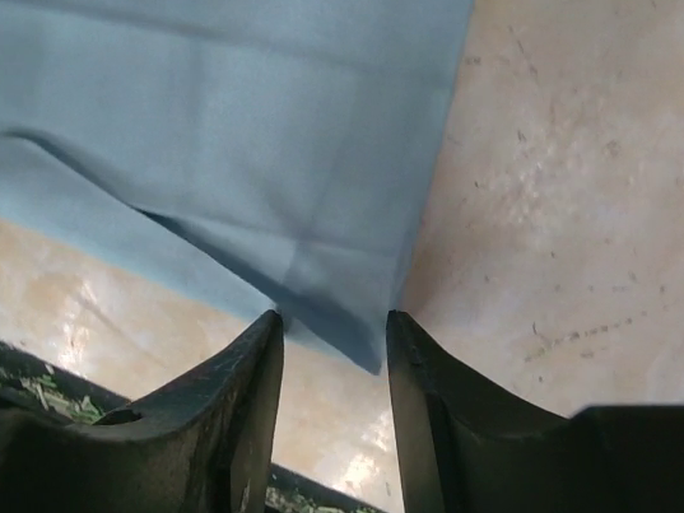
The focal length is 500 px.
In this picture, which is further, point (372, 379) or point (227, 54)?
point (372, 379)

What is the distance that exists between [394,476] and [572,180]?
0.12m

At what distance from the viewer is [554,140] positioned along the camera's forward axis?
0.412 feet

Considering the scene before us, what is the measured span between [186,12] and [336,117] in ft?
0.15

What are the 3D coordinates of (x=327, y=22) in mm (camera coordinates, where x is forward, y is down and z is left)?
(122, -58, 3)

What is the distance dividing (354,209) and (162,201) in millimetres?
57

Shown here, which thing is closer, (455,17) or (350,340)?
(455,17)

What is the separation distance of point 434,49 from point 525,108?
27 mm

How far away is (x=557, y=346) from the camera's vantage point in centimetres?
14.8

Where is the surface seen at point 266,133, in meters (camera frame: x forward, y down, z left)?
(0.135, -0.033, 0.020)

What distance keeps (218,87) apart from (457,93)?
0.205 feet

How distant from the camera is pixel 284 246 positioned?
14.7 centimetres

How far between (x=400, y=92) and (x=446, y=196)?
0.099 ft

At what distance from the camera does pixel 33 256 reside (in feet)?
0.53

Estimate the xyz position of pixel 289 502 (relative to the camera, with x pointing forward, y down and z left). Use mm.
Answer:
(213, 105, 22)

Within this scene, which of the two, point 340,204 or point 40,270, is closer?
point 340,204

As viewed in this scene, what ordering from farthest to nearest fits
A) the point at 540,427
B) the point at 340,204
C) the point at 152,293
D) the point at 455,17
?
the point at 152,293, the point at 340,204, the point at 455,17, the point at 540,427

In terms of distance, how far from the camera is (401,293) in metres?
0.15

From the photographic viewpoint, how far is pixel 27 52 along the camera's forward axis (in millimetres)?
135

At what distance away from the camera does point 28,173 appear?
0.477ft

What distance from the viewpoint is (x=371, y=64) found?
124 mm

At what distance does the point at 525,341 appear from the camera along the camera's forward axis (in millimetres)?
149

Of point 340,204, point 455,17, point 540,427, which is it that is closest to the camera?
point 540,427
